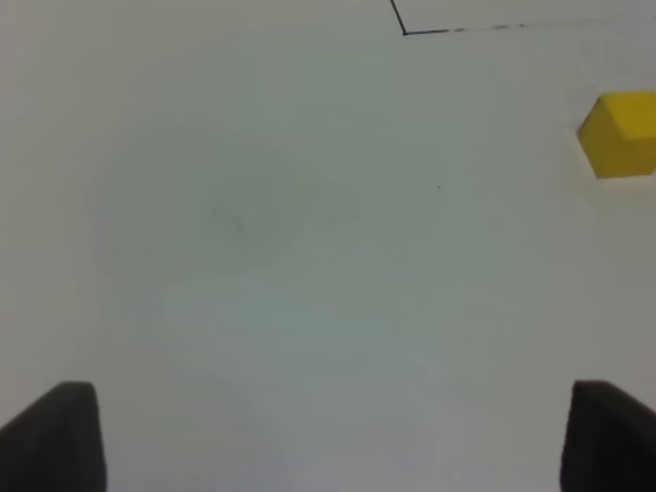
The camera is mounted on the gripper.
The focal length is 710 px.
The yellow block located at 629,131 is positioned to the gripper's right.
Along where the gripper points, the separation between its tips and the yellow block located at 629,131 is thirty-two centimetres.
